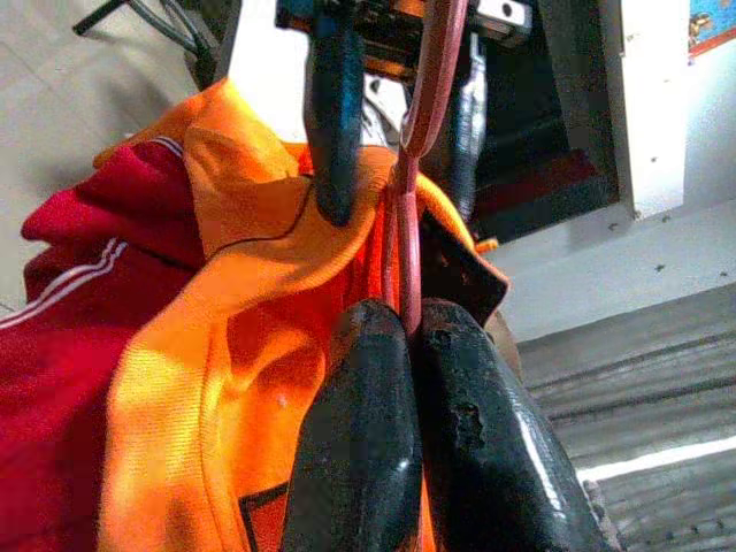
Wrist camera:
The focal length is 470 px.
the spot at pixel column 308, row 84/the spot at pixel column 128, row 316 farther from lens: the spot at pixel column 128, row 316
camera range to the spot at pixel column 182, row 436: 15.5 centimeters
real distance the spot at pixel column 76, row 193 to the spot at pixel column 131, row 452: 15.4 centimeters
the spot at pixel column 131, row 452/the spot at pixel column 93, row 274 closer to camera: the spot at pixel column 131, row 452
